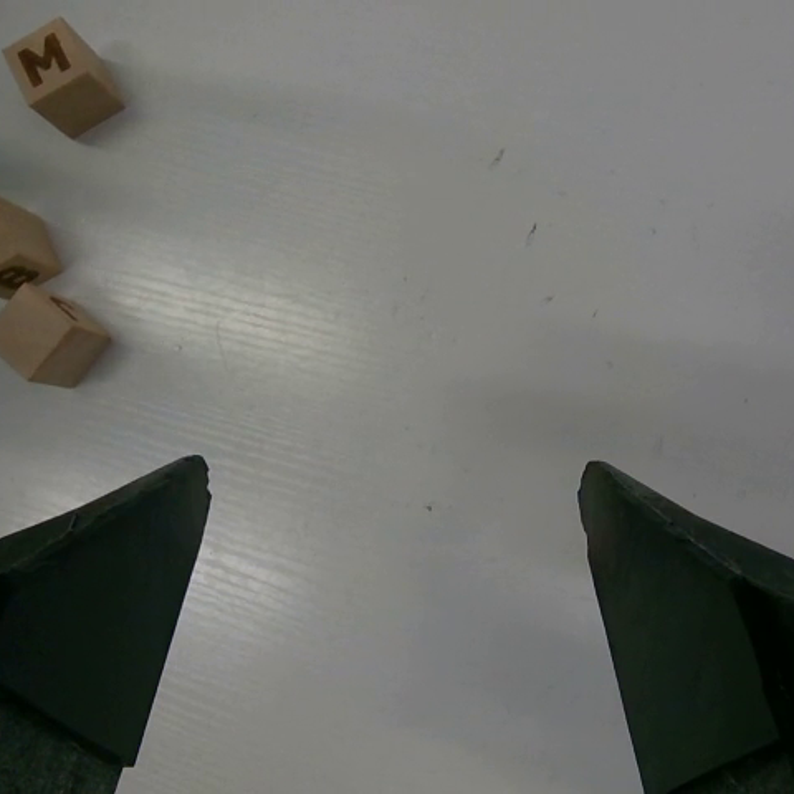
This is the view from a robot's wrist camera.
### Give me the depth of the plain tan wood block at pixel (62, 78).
about 10 inches

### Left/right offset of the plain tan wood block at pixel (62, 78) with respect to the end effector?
left: 6 inches

